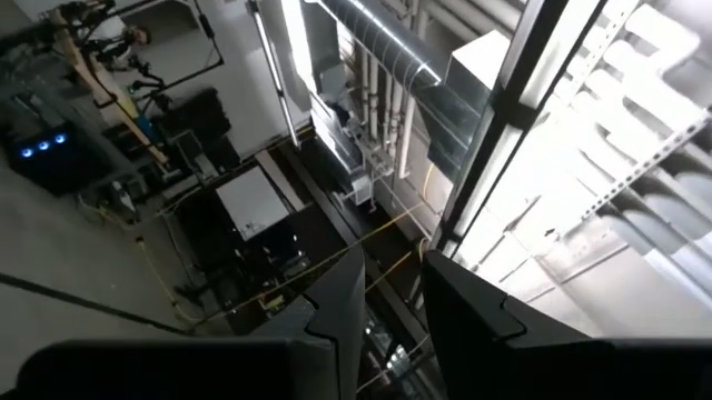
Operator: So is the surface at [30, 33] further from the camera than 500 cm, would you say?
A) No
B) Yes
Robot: A
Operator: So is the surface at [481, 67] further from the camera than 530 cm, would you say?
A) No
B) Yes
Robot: A
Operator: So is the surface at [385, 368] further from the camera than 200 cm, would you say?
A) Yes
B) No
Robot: A
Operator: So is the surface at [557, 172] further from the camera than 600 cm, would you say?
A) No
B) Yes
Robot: A
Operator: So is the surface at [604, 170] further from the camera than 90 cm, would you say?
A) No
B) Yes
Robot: B
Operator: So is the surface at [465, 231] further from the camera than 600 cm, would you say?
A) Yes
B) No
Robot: B
